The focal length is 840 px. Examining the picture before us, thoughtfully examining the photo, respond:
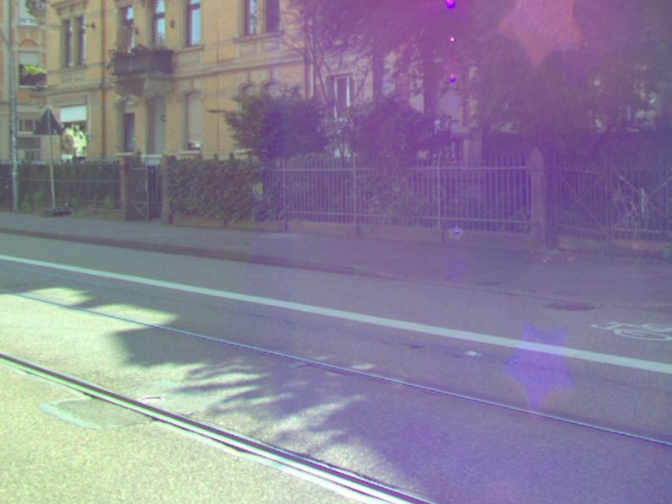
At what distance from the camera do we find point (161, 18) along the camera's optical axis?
32.4 m

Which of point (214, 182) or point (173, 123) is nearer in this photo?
point (214, 182)

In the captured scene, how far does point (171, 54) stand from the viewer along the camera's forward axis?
30964 millimetres

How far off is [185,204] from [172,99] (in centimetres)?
1287

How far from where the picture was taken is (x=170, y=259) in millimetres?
14275

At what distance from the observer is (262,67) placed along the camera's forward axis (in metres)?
27.0

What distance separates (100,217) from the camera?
22.7m

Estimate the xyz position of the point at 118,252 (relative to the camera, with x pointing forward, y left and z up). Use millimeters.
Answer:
(15466, 3745, 37)

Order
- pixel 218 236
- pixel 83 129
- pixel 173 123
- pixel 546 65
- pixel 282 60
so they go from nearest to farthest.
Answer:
pixel 546 65
pixel 218 236
pixel 282 60
pixel 173 123
pixel 83 129

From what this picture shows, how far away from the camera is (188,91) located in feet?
100

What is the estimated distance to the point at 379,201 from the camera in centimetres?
1844

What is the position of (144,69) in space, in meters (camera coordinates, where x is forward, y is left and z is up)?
(30.70, 6.77, 6.40)

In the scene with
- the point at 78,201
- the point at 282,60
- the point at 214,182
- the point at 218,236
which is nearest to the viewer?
the point at 218,236

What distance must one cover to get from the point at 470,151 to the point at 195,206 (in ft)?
20.5

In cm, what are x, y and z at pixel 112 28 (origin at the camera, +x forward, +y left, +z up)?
(3451, 890, 882)

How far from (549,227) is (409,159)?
3310 mm

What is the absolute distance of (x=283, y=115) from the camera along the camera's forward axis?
2177 centimetres

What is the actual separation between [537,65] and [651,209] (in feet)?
13.9

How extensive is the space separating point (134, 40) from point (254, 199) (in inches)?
695

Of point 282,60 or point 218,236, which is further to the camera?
point 282,60

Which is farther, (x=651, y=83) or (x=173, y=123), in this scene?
(x=173, y=123)

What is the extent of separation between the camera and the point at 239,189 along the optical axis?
60.4ft

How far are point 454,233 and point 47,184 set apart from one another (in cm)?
1628
